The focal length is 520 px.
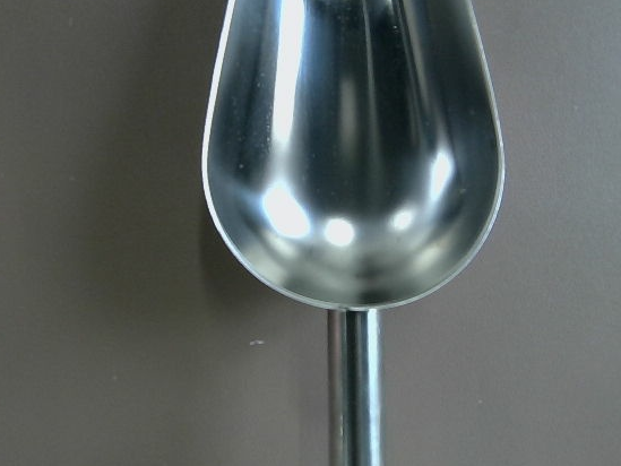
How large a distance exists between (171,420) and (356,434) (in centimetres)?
7.5

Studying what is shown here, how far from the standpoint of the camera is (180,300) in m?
0.209

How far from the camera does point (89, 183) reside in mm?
203

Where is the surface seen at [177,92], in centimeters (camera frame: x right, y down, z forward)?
(-5.1, -5.4, 20.1)

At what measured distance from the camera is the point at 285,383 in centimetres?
21.4

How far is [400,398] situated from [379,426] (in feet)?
0.048

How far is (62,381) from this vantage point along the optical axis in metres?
0.210

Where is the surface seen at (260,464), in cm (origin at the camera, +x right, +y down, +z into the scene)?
(-2.0, 9.5, 21.6)

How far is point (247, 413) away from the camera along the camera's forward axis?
21.4 centimetres

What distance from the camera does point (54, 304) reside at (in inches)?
8.13

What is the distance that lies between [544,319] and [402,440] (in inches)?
3.05

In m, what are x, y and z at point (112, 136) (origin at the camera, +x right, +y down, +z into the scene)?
(-0.076, -0.037, 0.201)

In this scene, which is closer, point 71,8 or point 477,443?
point 71,8

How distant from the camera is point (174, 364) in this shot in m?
0.211

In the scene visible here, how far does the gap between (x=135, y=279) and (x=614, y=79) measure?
20.8 cm

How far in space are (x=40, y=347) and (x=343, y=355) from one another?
12.0 cm

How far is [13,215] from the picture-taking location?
0.664 ft

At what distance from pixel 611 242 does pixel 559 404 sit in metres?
0.071

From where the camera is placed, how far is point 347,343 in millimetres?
206
